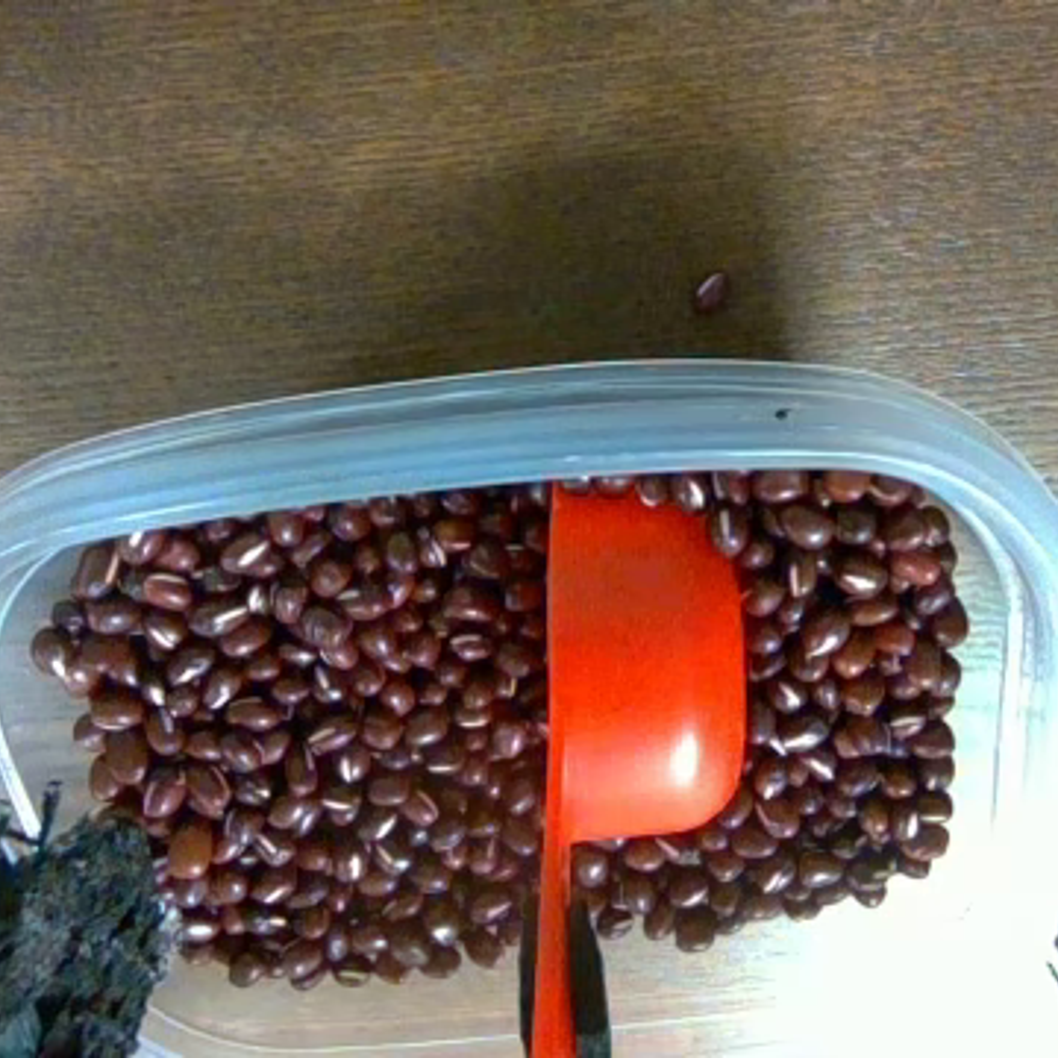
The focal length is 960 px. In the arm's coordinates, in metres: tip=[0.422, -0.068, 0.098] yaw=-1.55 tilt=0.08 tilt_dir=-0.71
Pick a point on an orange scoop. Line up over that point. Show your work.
Orange scoop: pixel (645, 586)
Spot straight below the gripper: (610, 668)
Error right in the picture ≈ 0.005 m
Error up in the picture ≈ 0.010 m
Picture right, in the arm's axes = (cos(yaw), sin(yaw)) = (cos(-1.55), sin(-1.55)) = (0.021, -1.000)
Picture up, in the arm's axes = (-sin(yaw), cos(yaw)) = (1.000, 0.021)
Move = error right × picture right + error up × picture up = 0.005 × (0.021, -1.000) + 0.010 × (1.000, 0.021) = (0.010, -0.005) m
Goal = tip + move = (0.422, -0.068) + (0.010, -0.005) = (0.432, -0.073) m
Length of the move = √(0.010² + (-0.005)²) = 0.011 m
Lined up before the move (within 0.02 m)? 0.011 < 0.02, so yes
